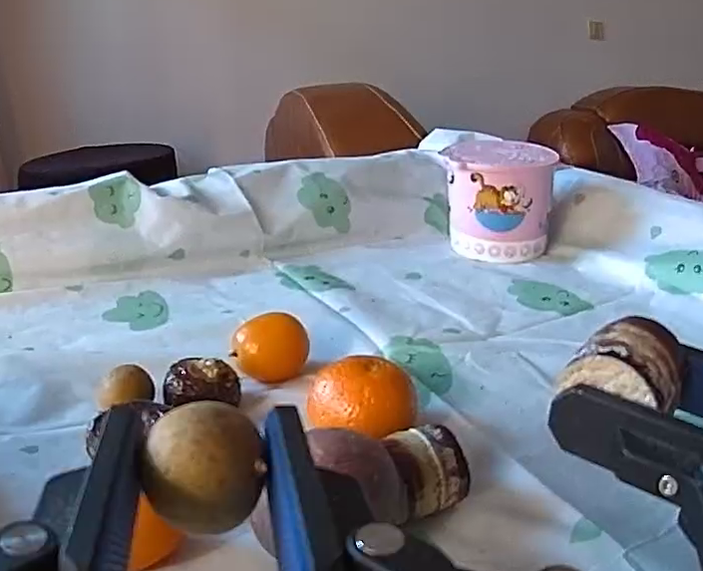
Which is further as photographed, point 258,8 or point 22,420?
point 258,8

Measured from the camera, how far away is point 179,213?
0.463 m

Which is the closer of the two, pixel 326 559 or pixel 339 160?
pixel 326 559

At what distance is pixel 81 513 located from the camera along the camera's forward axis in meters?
0.078

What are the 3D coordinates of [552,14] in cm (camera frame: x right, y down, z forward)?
(101.4, -123.8, 258.2)

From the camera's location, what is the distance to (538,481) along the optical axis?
22.9 centimetres

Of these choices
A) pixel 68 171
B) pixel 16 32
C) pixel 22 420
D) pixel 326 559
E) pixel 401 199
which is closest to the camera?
pixel 326 559

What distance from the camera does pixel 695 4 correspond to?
2691mm

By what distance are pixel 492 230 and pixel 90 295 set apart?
31.1 centimetres

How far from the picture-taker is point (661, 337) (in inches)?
5.95

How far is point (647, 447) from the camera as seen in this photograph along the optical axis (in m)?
0.127

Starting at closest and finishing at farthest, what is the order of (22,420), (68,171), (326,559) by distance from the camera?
(326,559) < (22,420) < (68,171)

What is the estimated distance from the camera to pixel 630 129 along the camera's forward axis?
233.5 centimetres

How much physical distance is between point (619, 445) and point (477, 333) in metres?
0.228

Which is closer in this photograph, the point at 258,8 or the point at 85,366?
the point at 85,366

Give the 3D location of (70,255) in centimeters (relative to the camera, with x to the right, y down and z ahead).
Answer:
(-20.9, -2.2, 42.1)

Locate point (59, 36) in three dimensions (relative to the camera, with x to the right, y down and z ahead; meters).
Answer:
(-1.190, -1.071, 2.207)

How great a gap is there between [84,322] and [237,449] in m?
0.301

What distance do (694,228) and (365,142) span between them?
108.3 cm

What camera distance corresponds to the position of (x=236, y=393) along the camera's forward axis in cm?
27.6

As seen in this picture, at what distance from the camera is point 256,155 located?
8.401ft

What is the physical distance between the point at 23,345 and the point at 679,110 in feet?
9.736

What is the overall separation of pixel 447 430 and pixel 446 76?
2604 millimetres
